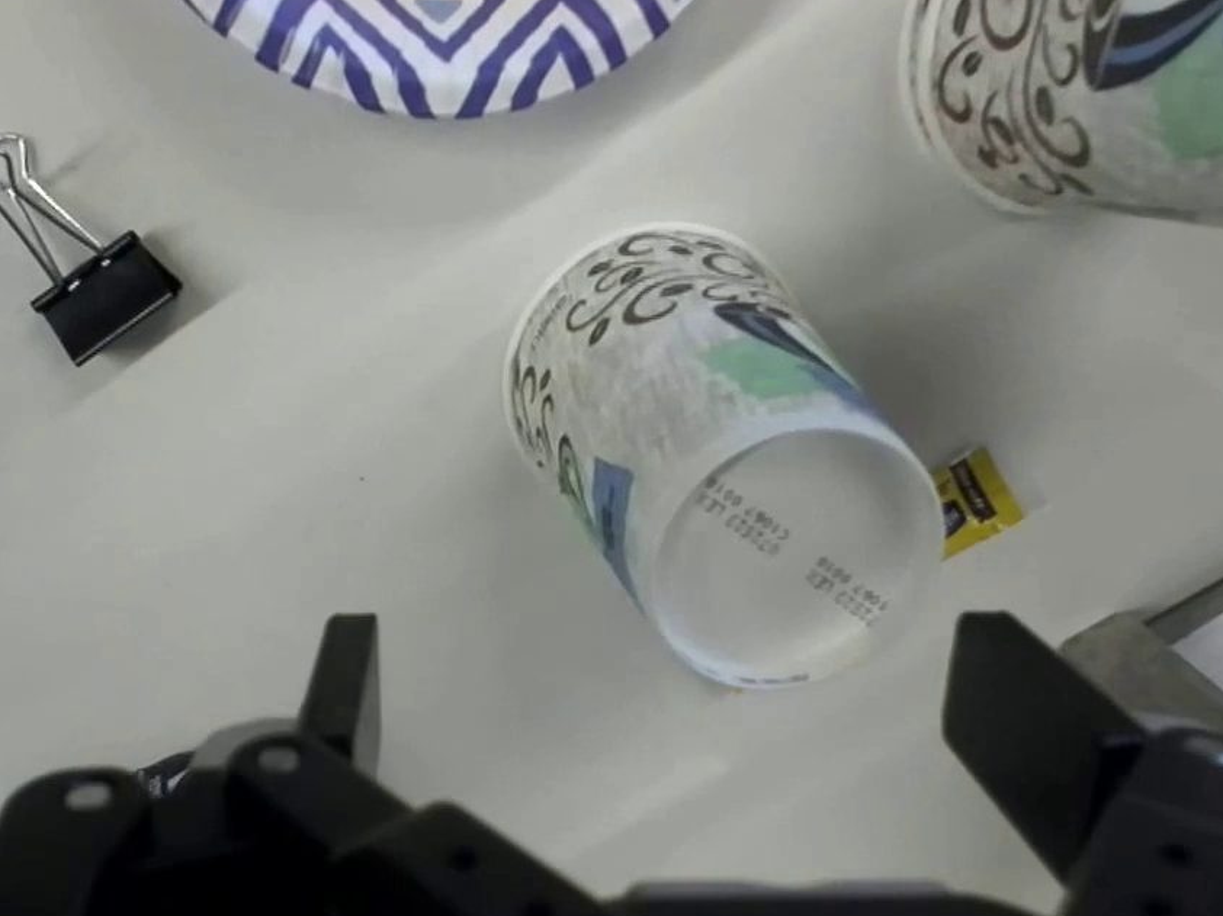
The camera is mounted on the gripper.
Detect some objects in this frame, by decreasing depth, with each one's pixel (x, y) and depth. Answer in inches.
- yellow packet: [979, 505], 13.2 in
- patterned paper cup: [725, 468], 8.2 in

